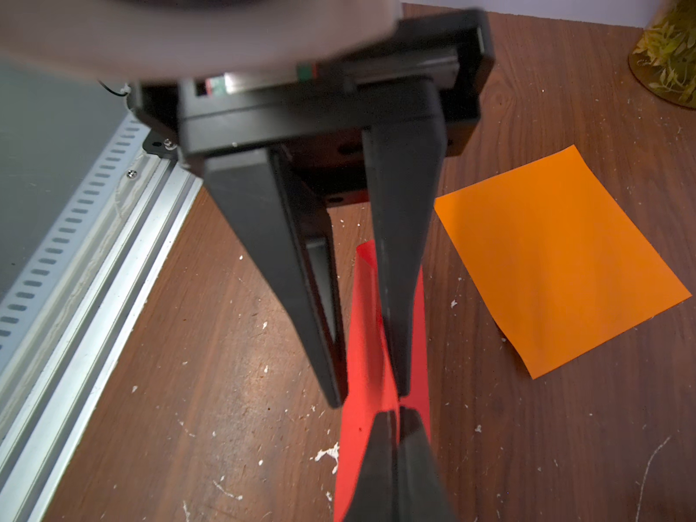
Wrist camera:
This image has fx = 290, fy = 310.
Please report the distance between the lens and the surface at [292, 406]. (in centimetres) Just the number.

25.1

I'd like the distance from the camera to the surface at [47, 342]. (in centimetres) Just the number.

30.0

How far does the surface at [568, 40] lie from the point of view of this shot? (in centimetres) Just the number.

41.6

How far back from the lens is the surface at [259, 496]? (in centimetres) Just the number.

22.9

